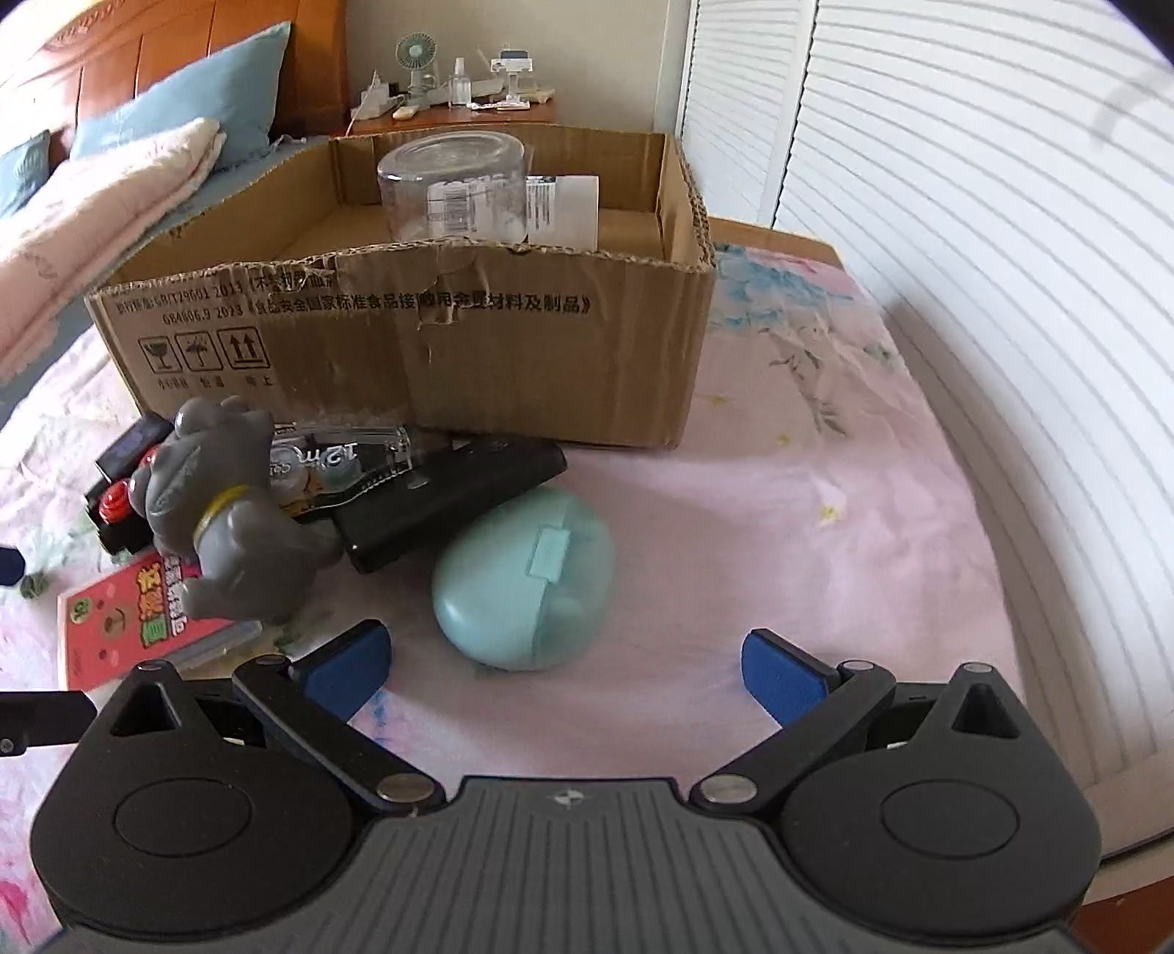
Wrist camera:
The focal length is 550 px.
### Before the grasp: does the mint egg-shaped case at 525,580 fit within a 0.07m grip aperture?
Yes

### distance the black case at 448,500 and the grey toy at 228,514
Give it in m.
About 0.061m apart.

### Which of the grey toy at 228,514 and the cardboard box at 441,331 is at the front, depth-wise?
Going with the grey toy.

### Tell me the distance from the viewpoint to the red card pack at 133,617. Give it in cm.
Maybe 13.6cm.

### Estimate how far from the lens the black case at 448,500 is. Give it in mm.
Roughly 147mm.

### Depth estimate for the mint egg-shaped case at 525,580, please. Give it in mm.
About 141mm from the camera.

